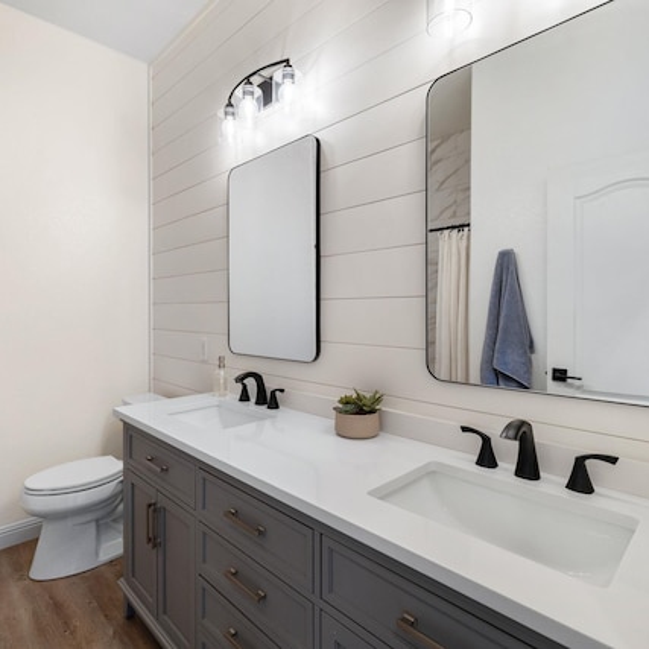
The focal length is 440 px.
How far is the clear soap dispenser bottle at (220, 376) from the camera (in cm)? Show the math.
Opposite edges: (221, 355), (221, 396)
Real size ≈ 19.9 cm
Size in the image = 396 - 355 = 41 px
Depth = focal length * real size / size in the image = 440 * 19.9 / 41 = 213.6 cm
